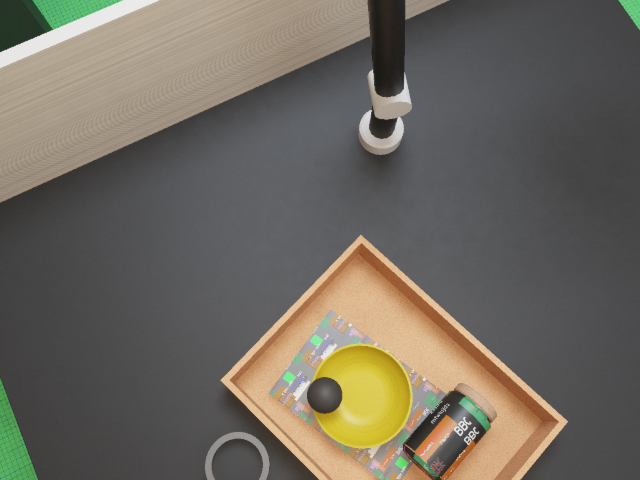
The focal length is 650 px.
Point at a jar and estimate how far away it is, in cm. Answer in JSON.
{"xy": [450, 432], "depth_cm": 91.5}
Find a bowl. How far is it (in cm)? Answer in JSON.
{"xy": [366, 396], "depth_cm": 98.8}
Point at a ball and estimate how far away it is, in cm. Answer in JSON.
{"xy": [324, 395], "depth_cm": 92.6}
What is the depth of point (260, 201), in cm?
109.3
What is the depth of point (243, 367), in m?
0.97
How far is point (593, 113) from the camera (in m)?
1.13
